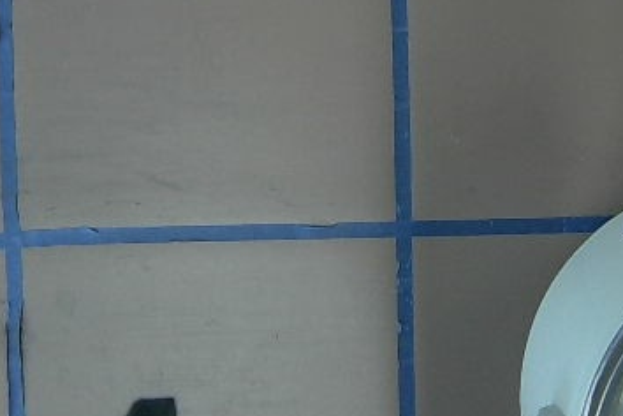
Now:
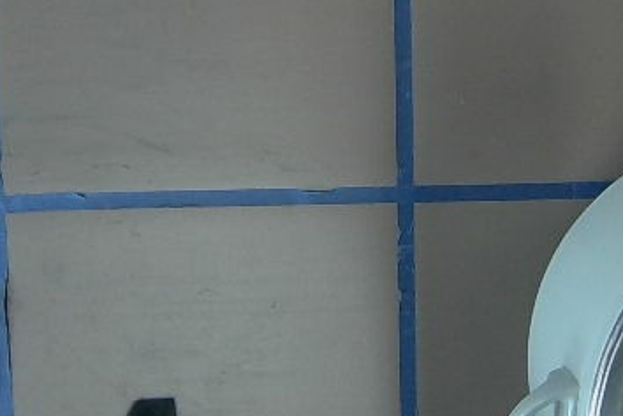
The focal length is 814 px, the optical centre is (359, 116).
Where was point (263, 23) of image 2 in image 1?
[268, 68]
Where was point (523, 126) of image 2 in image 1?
[516, 167]
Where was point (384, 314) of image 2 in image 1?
[383, 347]
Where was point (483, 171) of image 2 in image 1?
[478, 210]
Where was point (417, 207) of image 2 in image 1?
[415, 241]
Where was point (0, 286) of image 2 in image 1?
[15, 317]
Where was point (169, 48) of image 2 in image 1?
[180, 91]
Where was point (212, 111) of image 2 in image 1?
[219, 152]
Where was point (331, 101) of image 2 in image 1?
[333, 142]
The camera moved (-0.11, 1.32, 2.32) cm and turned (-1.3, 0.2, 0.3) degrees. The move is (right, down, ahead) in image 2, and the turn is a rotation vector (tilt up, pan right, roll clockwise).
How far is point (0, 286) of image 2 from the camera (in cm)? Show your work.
Same point in image 1: (15, 317)
Lens distortion: small
Corrected for the turn = (15, 317) rotated by (1.3, -0.2, -0.3) degrees = (15, 300)
Parallax in x = 15 − 0 = 15 px
Pixels from centre = 15 − 359 = -344 px
Depth = (focal length × move right − pixels from centre × move ahead) ÷ parallax = (814 × (-0.11) − (-344) × 2.32) ÷ 15 = (-89.54 − (-798.08)) ÷ 15 = 708.54 ÷ 15 = 47.2 cm
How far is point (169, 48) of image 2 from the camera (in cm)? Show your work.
Same point in image 1: (180, 91)
Lens distortion: small
Corrected for the turn = (180, 91) rotated by (1.3, -0.2, -0.3) degrees = (177, 73)
Parallax in y = 73 − 48 = 25 px
Pixels from centre = 73 − 116 = -43 px
Depth = (focal length × move down − pixels from centre × move ahead) ÷ parallax = (814 × 1.32 − (-43) × 2.32) ÷ 25 = (1074.48 − (-99.76)) ÷ 25 = 1174.24 ÷ 25 = 47.0 cm
